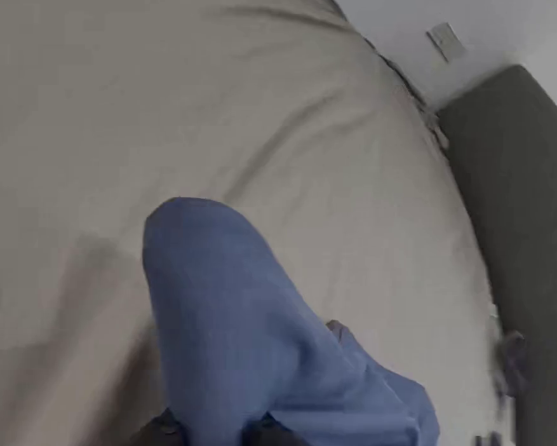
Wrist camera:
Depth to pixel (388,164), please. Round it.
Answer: It's 64 cm away.
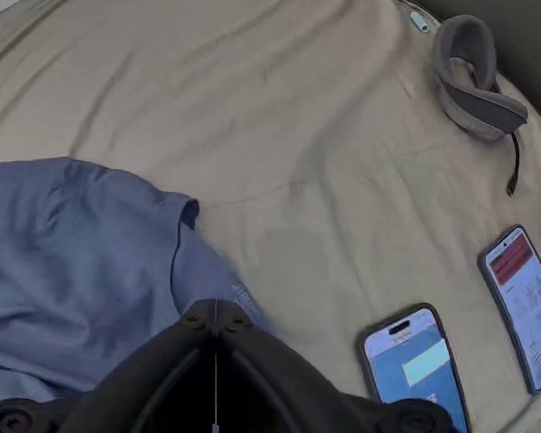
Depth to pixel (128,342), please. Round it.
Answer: It's 20 cm away.
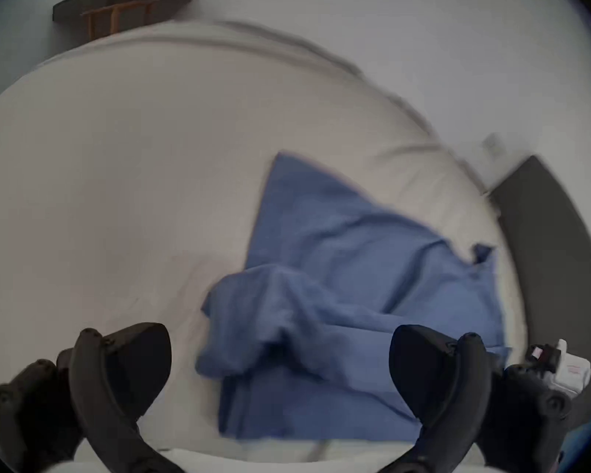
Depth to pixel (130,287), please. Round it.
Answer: It's 10 cm away.
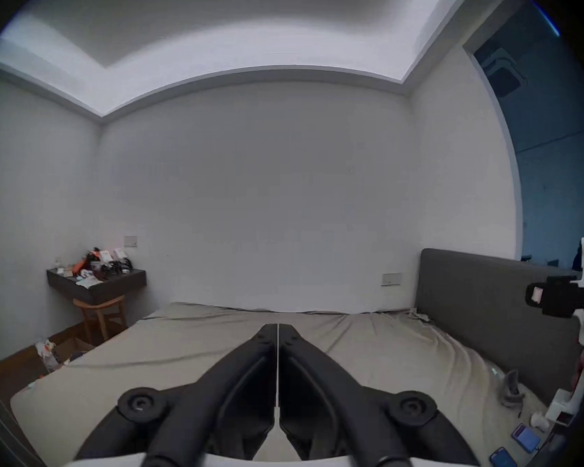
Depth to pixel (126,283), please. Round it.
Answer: It's 109 cm away.
